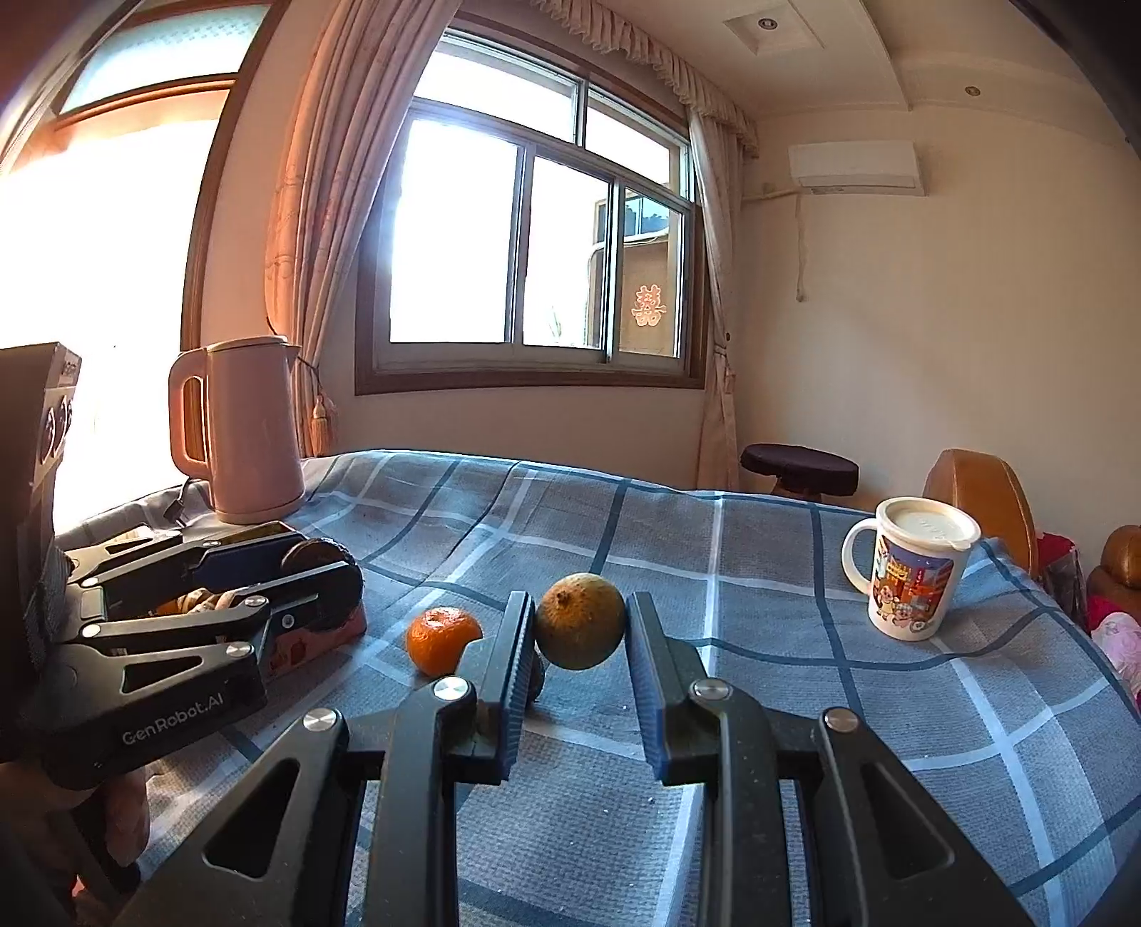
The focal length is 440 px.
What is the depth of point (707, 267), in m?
2.111
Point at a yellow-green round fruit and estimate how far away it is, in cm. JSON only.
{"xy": [580, 621], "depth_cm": 10.8}
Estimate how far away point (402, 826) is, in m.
0.044
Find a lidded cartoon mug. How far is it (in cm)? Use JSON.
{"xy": [913, 567], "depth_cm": 25.0}
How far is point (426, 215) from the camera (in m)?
1.211
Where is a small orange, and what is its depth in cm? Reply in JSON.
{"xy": [443, 639], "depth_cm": 23.2}
